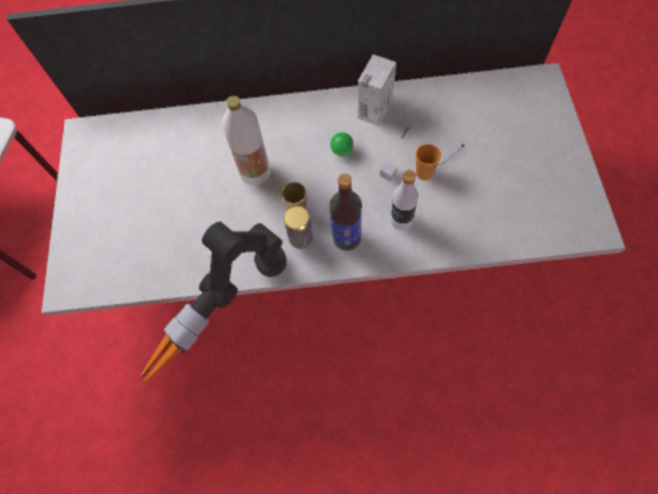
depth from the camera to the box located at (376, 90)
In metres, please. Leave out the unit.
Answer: 1.45
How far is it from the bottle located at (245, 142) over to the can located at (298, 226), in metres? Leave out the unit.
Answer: 0.24
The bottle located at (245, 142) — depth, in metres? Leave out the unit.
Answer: 1.34
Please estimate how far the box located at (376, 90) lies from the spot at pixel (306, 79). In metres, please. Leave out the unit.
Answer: 0.35
